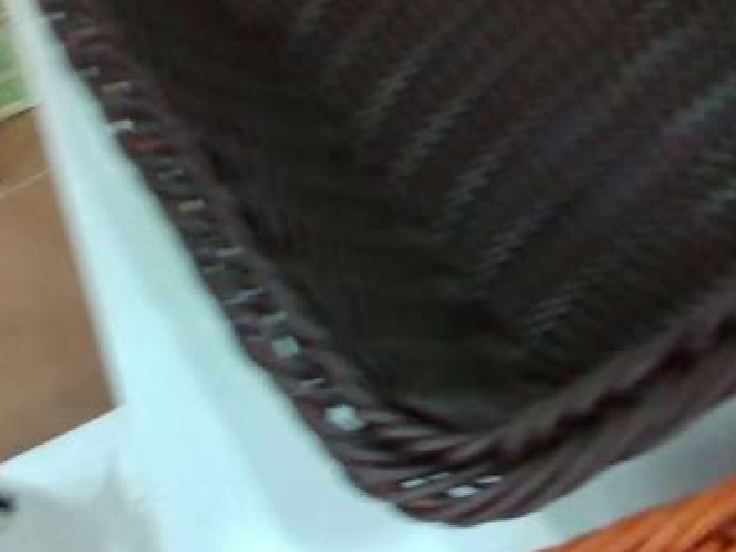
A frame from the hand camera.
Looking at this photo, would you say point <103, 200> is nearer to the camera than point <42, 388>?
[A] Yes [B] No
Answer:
[A] Yes
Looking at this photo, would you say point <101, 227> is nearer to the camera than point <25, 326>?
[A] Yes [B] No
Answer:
[A] Yes
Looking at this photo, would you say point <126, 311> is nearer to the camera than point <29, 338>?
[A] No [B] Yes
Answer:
[B] Yes
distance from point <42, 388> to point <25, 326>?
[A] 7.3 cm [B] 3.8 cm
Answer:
[A] 7.3 cm
